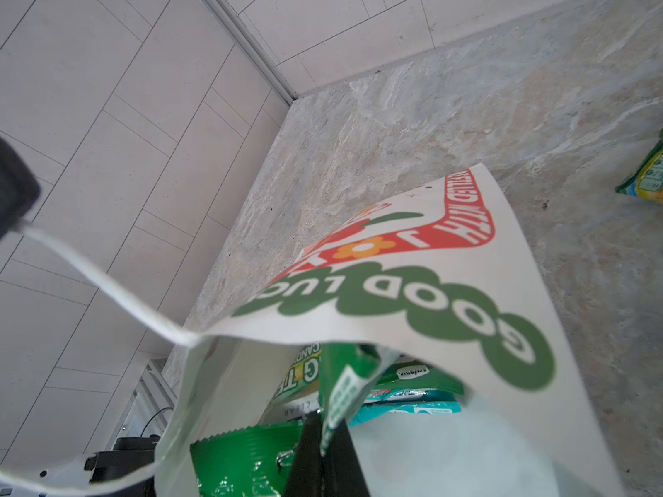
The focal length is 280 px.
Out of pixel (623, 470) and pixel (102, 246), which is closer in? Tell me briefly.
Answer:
The nearer one is pixel (623, 470).
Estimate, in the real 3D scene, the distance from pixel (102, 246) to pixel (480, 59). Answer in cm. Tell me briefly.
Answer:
It's about 73.8 centimeters.
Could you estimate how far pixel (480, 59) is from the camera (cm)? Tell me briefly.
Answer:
It's 43.7 centimeters away.
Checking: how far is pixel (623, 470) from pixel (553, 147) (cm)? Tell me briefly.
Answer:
They're about 28.0 centimeters apart.
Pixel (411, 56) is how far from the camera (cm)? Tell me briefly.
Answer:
Estimated at 55.5 centimeters.
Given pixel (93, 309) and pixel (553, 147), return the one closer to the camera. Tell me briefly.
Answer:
That's pixel (553, 147).
